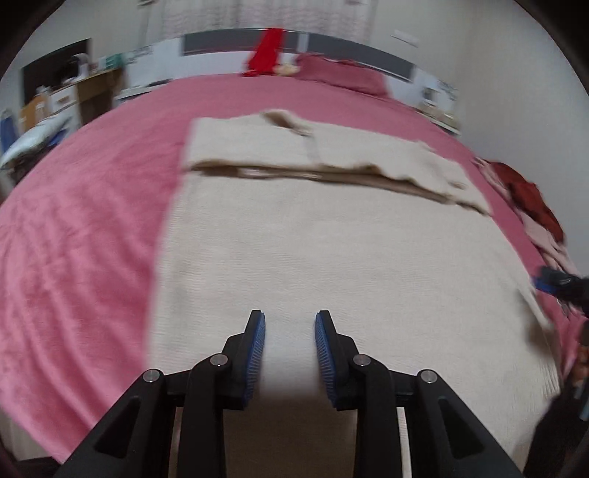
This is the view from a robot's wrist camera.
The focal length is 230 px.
(1) In this picture, how far from the camera is the spot at pixel (327, 157), in centimeters?
Solution: 22.2
(2) Distance of the spot at pixel (287, 217) from the lens, in centimeters?
Solution: 17.9
(3) Q: distance between the spot at pixel (336, 204) and the spot at pixel (154, 393), in centimeters?
Solution: 19.0
(4) the depth at the spot at pixel (152, 387), in centimeters?
Solution: 5.8
(5) Which has more distance from the camera: the spot at pixel (336, 204) or the spot at pixel (154, 393)?
Solution: spot at pixel (336, 204)
(6) Tell me how far into the scene the spot at pixel (440, 221) sits, measured from the camera. [centimeters]
Solution: 20.2
